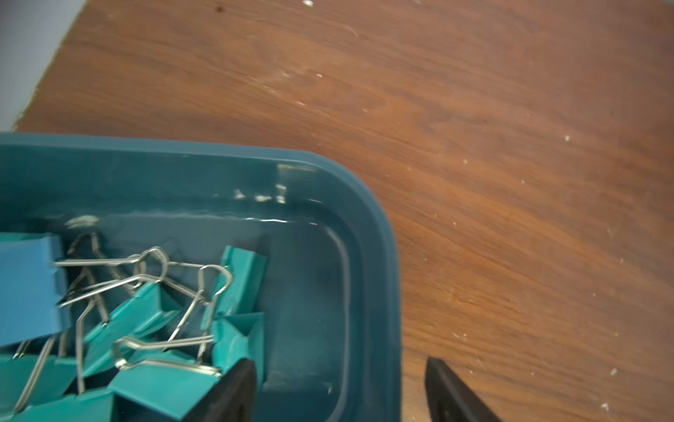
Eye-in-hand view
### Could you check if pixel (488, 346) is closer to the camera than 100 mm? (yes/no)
no

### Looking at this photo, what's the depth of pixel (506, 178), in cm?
Roughly 18.6 cm from the viewpoint.

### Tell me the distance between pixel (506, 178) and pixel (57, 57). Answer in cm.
The distance is about 35.0 cm.

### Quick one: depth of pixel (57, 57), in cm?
It's about 17.6 cm away.

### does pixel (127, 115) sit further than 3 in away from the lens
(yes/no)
yes

